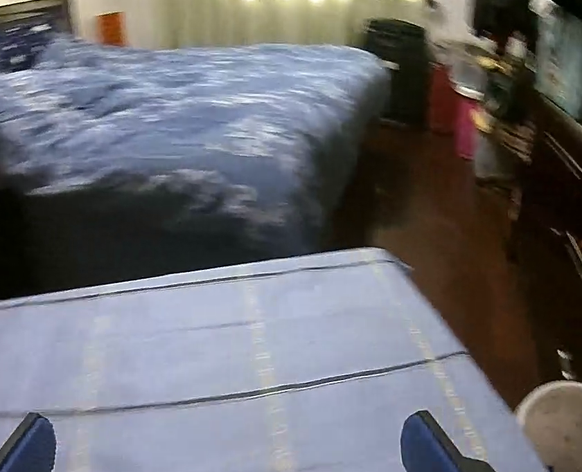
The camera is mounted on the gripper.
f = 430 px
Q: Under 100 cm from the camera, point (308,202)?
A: yes
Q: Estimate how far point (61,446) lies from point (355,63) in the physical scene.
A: Best guess: 156.5 cm.
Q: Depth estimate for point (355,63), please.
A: Close to 152.3 cm.
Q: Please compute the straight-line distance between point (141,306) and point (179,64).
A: Looks like 164.0 cm.
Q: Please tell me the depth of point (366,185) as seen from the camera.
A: The camera is 197.0 cm from point (366,185).
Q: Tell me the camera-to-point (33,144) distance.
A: The depth is 69.3 cm.
